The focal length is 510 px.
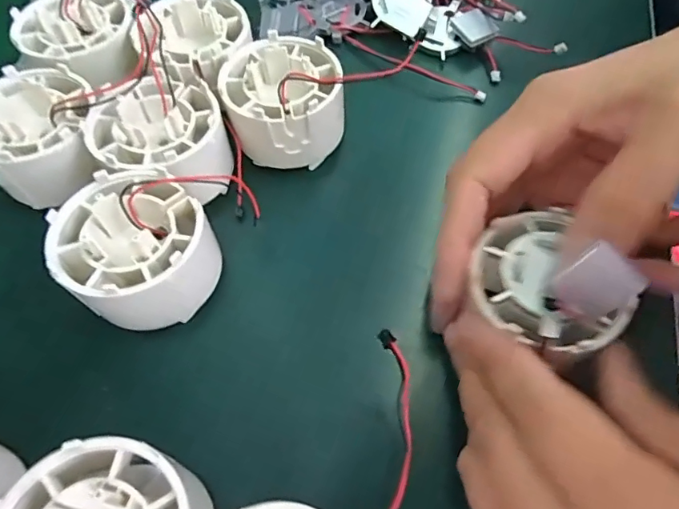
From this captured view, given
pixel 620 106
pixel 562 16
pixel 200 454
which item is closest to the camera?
pixel 620 106

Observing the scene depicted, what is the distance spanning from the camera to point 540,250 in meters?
0.17

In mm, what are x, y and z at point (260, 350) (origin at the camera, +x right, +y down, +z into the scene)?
(-33, 40, 218)

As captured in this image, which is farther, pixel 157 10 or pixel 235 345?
pixel 157 10

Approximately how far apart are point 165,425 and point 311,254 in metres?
0.09

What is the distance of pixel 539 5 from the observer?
300mm

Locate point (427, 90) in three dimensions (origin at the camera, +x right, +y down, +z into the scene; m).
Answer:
(0.047, -0.088, 0.272)

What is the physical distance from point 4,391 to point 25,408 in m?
0.01

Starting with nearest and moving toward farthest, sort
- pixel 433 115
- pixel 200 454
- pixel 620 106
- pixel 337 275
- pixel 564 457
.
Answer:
pixel 564 457, pixel 620 106, pixel 200 454, pixel 337 275, pixel 433 115

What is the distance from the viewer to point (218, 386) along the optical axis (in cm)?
20.6

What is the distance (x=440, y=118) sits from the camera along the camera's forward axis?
0.27m

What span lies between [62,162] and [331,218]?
112mm

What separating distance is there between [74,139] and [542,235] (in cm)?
18.1

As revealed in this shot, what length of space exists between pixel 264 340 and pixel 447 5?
0.21m

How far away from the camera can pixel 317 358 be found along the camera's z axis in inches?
8.83

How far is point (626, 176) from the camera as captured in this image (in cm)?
14.2

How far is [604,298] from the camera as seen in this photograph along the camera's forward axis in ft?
0.48

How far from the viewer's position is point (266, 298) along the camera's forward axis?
8.97 inches

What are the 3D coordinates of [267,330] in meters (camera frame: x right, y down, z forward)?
(-0.030, 0.033, 0.223)

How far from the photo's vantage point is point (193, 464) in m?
0.18

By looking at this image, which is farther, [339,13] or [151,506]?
[339,13]

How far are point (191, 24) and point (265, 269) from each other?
12.5cm

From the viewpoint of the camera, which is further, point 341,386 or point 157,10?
point 157,10
